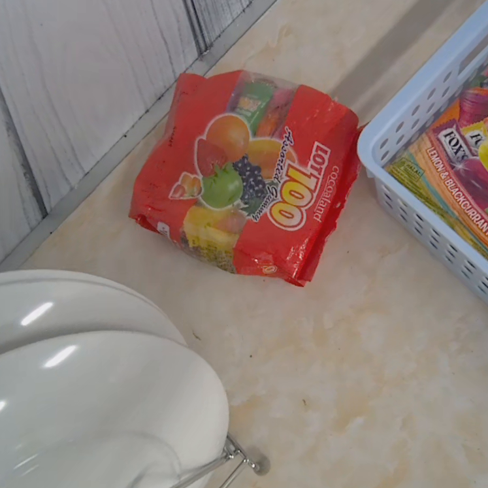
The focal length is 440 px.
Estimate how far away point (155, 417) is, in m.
0.23
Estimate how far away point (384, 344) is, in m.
0.33
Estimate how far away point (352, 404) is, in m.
0.33
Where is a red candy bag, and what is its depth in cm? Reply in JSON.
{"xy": [252, 168], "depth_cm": 33.3}
